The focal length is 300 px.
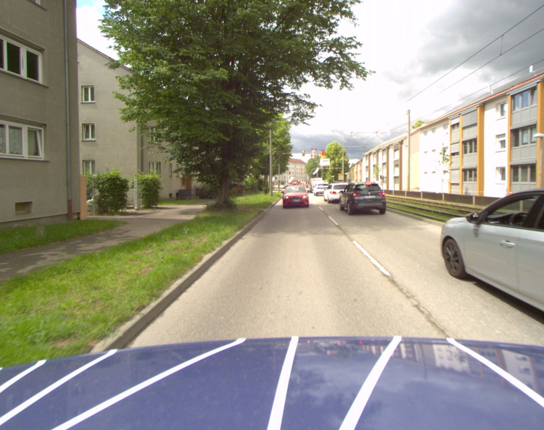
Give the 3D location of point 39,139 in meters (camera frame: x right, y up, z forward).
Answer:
(-7.91, 2.64, 10.86)

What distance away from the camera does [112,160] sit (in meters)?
21.8

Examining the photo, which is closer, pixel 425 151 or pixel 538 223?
pixel 538 223

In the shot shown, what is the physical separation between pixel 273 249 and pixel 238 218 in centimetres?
454

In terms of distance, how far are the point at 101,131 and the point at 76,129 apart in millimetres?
10732

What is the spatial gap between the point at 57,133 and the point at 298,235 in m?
9.38

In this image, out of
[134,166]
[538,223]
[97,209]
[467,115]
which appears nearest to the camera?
[538,223]

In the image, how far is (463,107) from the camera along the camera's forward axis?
32.8 meters

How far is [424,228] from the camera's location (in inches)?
414

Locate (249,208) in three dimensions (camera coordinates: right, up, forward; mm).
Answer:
(-1324, 443, 19175)

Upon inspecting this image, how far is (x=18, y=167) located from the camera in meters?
10.1

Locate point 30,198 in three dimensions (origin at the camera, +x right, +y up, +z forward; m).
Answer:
(-7.82, 0.61, 10.55)

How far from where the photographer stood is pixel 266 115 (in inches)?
582

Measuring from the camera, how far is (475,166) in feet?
84.9

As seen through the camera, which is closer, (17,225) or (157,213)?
(17,225)

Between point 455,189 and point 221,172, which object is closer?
point 221,172

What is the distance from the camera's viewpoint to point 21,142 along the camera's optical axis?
1025 centimetres

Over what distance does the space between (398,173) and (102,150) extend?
134ft

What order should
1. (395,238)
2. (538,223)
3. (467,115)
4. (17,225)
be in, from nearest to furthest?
(538,223), (395,238), (17,225), (467,115)

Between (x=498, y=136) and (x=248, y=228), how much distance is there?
78.9ft

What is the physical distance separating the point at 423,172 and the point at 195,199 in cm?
2931

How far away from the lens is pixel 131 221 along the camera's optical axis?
44.9 feet

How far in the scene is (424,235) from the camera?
9.25 meters
